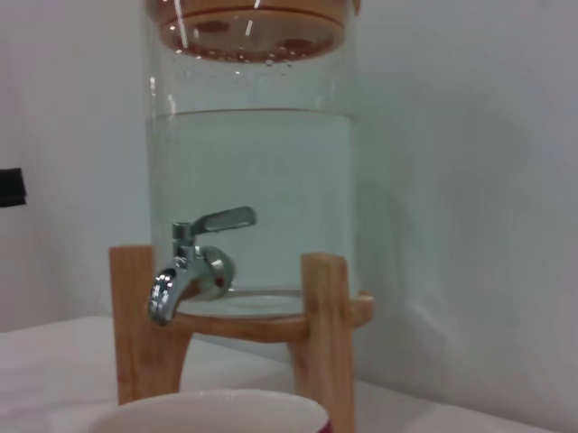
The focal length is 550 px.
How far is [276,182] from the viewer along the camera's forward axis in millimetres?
345

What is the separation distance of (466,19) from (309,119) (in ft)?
0.59

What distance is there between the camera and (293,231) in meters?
0.35

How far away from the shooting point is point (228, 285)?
33.9 cm

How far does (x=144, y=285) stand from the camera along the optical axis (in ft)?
1.33

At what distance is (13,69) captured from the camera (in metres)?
0.95

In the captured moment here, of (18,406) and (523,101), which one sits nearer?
(523,101)

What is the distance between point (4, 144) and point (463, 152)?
87.3cm

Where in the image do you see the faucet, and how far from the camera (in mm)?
[191, 265], 319 mm

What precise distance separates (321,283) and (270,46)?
0.15 metres

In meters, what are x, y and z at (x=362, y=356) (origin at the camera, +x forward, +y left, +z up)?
(0.530, -0.065, -0.134)

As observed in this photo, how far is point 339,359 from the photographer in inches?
12.52

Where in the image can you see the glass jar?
(254, 189)

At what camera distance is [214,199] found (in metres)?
0.34

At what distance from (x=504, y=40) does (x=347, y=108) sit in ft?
0.48

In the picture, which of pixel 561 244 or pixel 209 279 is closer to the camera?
pixel 209 279

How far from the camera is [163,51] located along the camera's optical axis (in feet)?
1.19

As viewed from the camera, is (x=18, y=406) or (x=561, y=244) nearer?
(x=561, y=244)

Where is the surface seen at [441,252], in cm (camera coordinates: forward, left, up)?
(46.7, -12.4, -2.8)
